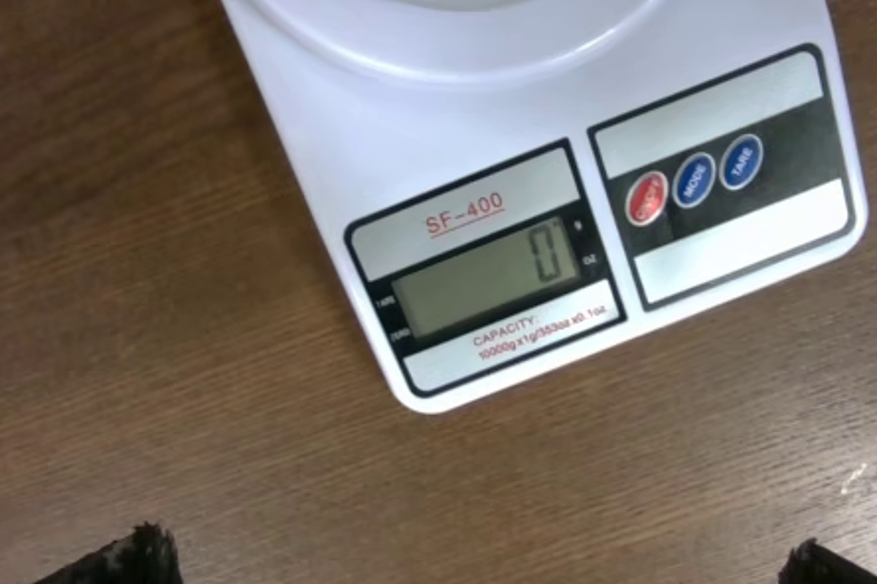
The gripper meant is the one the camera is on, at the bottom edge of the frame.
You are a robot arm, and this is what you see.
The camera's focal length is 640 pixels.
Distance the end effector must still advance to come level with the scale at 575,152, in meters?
0.114 m
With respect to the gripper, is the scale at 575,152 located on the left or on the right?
right
